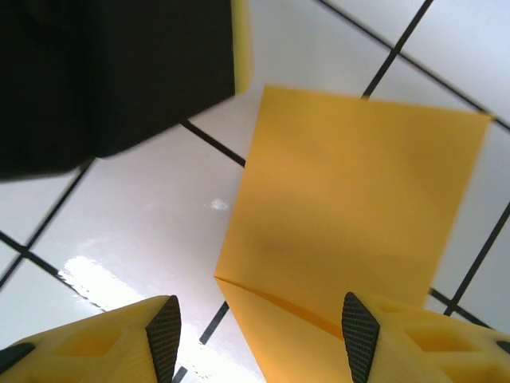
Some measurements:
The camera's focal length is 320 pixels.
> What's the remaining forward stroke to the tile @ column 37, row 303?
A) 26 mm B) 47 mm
B
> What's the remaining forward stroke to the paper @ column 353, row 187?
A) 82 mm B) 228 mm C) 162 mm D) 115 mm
A
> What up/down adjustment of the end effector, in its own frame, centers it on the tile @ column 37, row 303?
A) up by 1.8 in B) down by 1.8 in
B
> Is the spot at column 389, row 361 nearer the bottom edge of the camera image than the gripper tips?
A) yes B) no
A
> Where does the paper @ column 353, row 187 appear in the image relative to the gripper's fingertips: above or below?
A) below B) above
B
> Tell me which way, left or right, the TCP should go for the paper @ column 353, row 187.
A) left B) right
B
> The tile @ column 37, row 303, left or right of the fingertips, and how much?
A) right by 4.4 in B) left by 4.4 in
B
